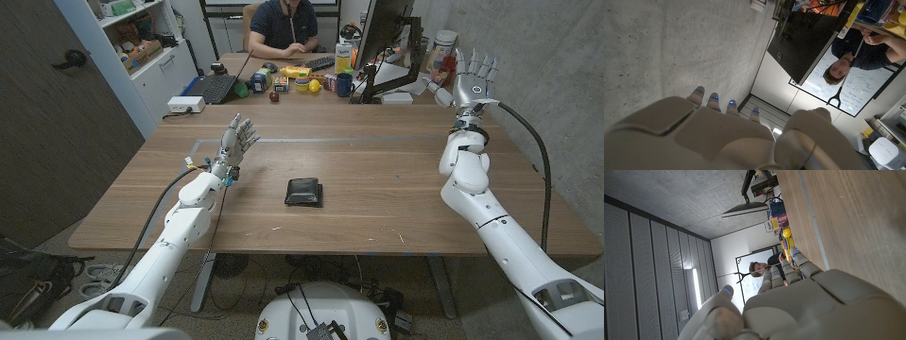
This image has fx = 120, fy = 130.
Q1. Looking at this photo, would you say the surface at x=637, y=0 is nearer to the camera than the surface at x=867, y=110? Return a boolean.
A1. True

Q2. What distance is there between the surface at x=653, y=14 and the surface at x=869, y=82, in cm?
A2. ~229.5 centimetres.

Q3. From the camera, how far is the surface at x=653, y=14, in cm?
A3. ~32.5 centimetres.

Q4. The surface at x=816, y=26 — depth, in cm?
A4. ~64.9 centimetres.

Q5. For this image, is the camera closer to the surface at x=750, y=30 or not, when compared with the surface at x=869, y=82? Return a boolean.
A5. True

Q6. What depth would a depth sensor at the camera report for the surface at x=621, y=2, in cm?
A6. ~26.6 centimetres.

